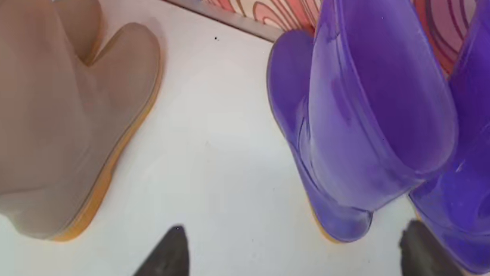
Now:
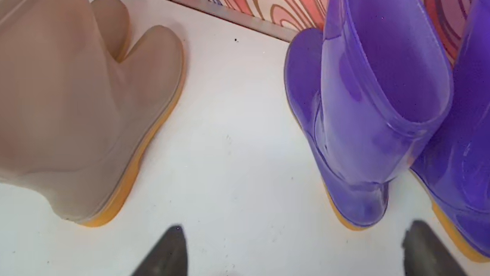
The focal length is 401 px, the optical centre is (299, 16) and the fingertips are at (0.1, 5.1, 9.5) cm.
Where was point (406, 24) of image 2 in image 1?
[403, 47]
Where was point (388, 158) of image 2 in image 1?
[380, 193]
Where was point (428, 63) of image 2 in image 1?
[427, 95]
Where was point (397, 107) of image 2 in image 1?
[395, 145]
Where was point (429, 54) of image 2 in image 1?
[429, 84]
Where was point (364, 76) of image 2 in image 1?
[358, 103]
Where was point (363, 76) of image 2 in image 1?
[357, 104]
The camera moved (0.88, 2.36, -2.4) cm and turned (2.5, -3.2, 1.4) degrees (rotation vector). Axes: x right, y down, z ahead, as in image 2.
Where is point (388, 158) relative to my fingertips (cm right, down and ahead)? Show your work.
Same point in image 1: (380, 193)
Lens distortion: small
Corrected for the turn = (380, 193) rotated by (-2.5, 3.2, -1.4) degrees = (410, 215)
Parallax in y = 215 − 158 = 57 px
Pixels from centre = 215 − 16 = 199 px
Depth = (focal length × move down − pixels from centre × move ahead) ÷ parallax = (401 × 2.36 − 199 × (-2.4)) ÷ 57 = (946.36 − (-477.6)) ÷ 57 = 1423.96 ÷ 57 = 25.0 cm
Right of the camera ≈ 5.6 cm
Down from the camera ≈ 8.2 cm
Offset = (right, down, depth) − fingertips = (5.6, 8.2, 25.0) − (0.1, 5.1, 9.5) = (5.5, 3.1, 15.5) cm
Between the fingers? no
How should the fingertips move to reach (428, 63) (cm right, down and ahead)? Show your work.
Same point in image 1: (427, 95)
Lens distortion: small
Corrected for the turn = (427, 95) rotated by (-2.5, 3.2, -1.4) degrees = (456, 112)
Parallax in y = 112 − 63 = 49 px
Pixels from centre = 112 − 16 = 96 px
Depth = (focal length × move down − pixels from centre × move ahead) ÷ parallax = (401 × 2.36 − 96 × (-2.4)) ÷ 49 = (946.36 − (-230.4)) ÷ 49 = 1176.76 ÷ 49 = 24.0 cm
Right of the camera ≈ 7.7 cm
Down from the camera ≈ 2.6 cm
Offset = (right, down, depth) − fingertips = (7.7, 2.6, 24.0) − (0.1, 5.1, 9.5) = (7.6, -2.5, 14.5) cm
Between the fingers? no
